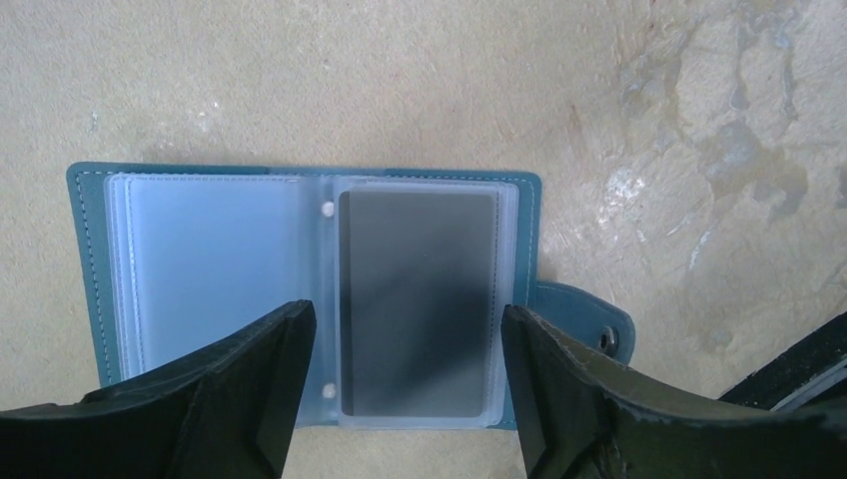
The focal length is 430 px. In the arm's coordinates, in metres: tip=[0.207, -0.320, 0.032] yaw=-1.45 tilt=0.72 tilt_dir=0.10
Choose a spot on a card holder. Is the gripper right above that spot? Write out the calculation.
Card holder: at (384, 246)
Going straight down, the gripper lands at: (408, 305)
Offset right in the picture ≈ -0.008 m
Offset up in the picture ≈ 0.022 m
Picture right, in the arm's axes = (cos(yaw), sin(yaw)) = (cos(-1.45), sin(-1.45)) = (0.121, -0.993)
Picture up, in the arm's axes = (-sin(yaw), cos(yaw)) = (0.993, 0.121)
Move = offset right × picture right + offset up × picture up = -0.008 × (0.121, -0.993) + 0.022 × (0.993, 0.121) = (0.021, 0.011) m
Target = tip + move = (0.207, -0.320) + (0.021, 0.011) = (0.228, -0.309) m
Length of the move = √(0.021² + 0.011²) = 0.024 m
Lined up (within 0.02 m)? 0.024 ≥ 0.02, so no
